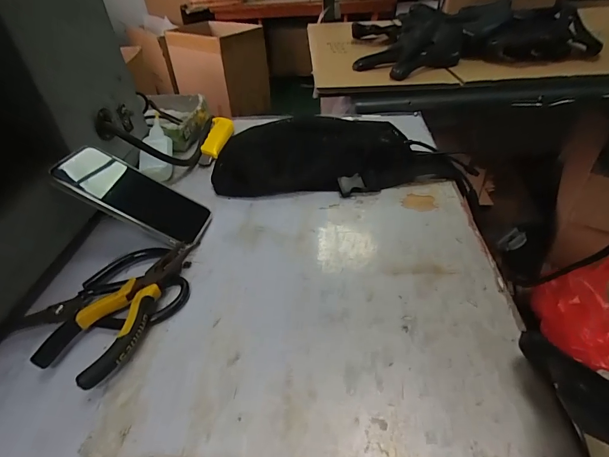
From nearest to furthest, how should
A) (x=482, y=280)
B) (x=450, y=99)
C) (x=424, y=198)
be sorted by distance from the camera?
(x=482, y=280) → (x=424, y=198) → (x=450, y=99)

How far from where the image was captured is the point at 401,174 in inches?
19.21

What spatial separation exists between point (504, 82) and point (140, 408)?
2.786 ft

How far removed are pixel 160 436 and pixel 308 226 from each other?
255 millimetres

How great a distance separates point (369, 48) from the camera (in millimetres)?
1083

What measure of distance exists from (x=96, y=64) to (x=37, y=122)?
0.14 m

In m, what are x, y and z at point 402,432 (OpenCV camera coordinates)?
(0.068, 0.142, 0.244)

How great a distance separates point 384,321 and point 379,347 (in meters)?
0.03

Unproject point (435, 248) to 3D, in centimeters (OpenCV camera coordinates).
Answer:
(14.4, 2.2, 38.6)

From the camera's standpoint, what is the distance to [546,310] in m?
1.11

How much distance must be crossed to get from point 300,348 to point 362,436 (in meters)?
0.08

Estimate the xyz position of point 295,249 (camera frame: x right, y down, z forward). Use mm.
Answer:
(-10, 24, 395)

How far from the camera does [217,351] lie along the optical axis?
0.30 m

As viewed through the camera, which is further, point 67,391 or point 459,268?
point 459,268

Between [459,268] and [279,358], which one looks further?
[459,268]

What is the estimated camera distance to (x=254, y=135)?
1.588 ft

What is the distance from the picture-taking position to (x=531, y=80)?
0.74m

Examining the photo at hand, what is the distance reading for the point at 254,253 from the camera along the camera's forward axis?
1.301 ft

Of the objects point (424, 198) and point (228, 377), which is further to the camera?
point (424, 198)

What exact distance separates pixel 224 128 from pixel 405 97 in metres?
0.39

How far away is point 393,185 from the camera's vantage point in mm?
484

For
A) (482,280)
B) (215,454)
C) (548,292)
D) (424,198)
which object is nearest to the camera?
(215,454)

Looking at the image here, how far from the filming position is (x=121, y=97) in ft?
1.67
